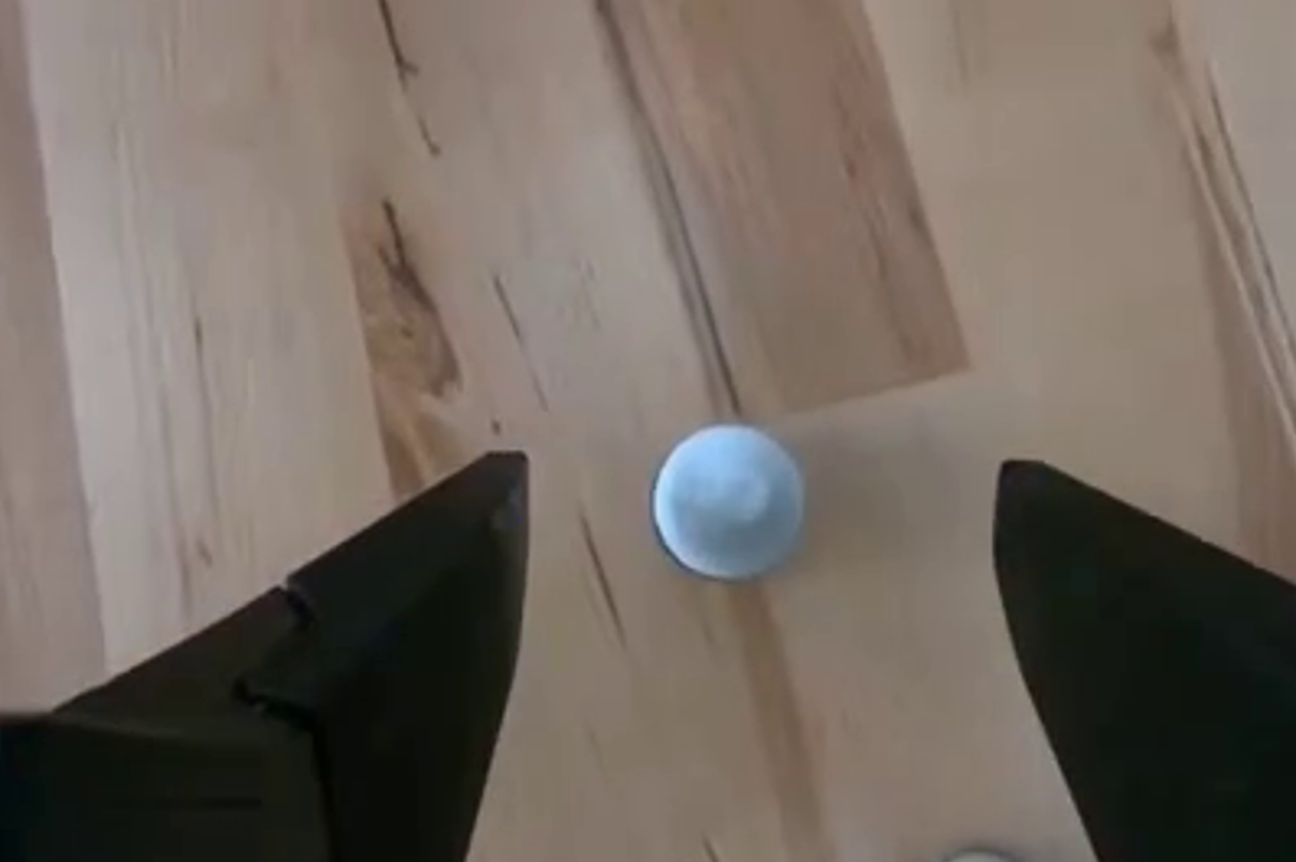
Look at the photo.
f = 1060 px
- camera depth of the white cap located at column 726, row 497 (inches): 5
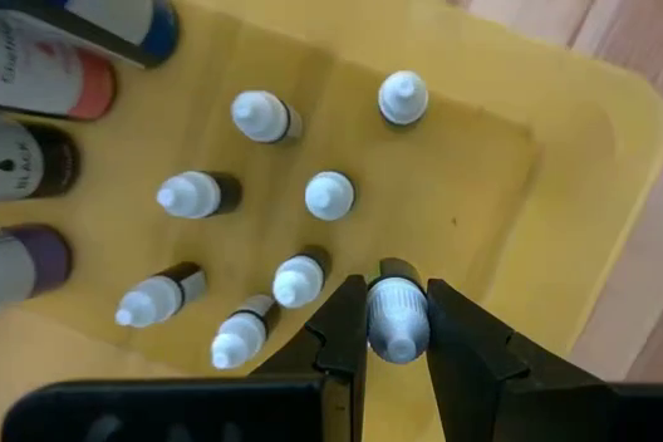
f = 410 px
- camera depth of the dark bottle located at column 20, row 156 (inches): 6
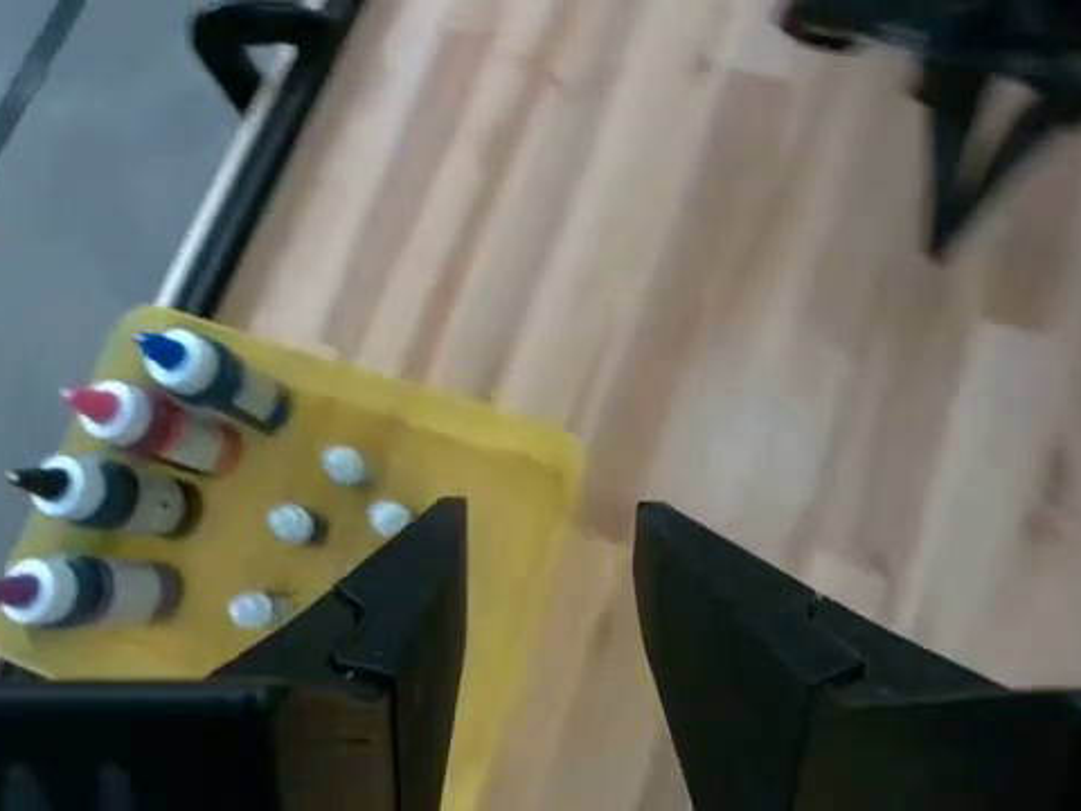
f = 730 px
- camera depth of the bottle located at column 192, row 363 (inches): 13
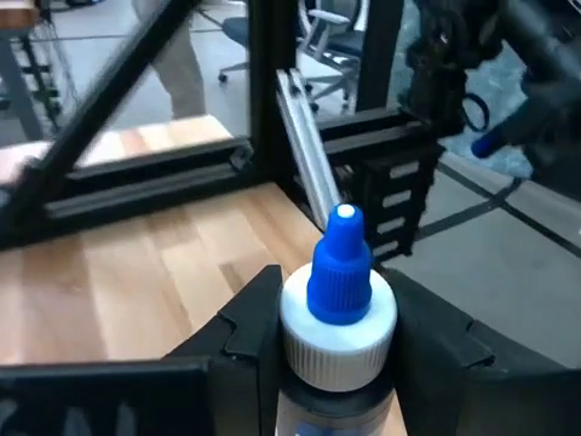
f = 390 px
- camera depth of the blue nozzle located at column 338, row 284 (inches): 3
